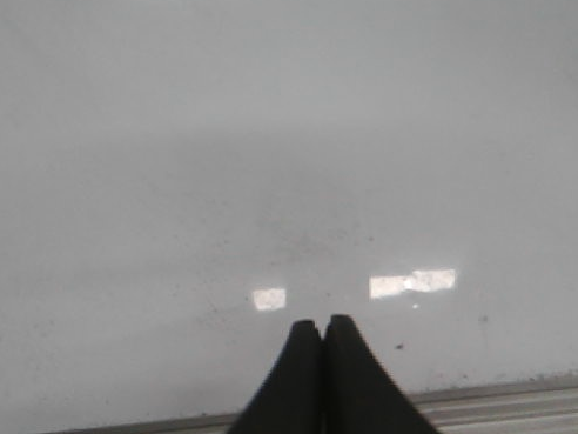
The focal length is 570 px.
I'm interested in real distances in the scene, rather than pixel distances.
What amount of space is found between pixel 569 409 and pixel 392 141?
8.3 cm

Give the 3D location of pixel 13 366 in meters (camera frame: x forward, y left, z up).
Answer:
(0.172, 0.079, -0.043)

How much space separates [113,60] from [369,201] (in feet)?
0.27

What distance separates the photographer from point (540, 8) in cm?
15.5

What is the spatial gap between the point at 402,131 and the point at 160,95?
6.9 centimetres

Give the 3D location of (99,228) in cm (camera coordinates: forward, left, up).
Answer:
(16.8, 5.4, -0.3)

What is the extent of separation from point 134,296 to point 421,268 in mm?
82

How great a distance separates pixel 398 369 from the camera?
0.521ft

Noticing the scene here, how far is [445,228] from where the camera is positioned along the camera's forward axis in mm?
158

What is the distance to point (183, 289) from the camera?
16.9 centimetres

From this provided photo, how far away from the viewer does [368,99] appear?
6.31 inches

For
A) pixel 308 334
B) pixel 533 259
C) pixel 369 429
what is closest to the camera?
pixel 369 429

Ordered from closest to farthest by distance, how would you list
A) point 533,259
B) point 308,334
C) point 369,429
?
point 369,429
point 308,334
point 533,259

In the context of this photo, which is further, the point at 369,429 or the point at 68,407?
the point at 68,407

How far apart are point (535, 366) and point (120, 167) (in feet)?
0.41

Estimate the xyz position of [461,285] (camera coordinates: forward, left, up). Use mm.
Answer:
(158, -48, -19)

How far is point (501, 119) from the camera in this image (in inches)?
6.16

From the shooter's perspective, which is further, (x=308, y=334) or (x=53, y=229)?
(x=53, y=229)

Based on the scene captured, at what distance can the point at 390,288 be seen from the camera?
160 millimetres

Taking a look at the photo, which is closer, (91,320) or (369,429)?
(369,429)

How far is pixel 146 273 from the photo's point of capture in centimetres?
16.8

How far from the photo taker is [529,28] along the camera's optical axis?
6.12 inches

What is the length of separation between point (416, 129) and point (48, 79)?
0.346ft
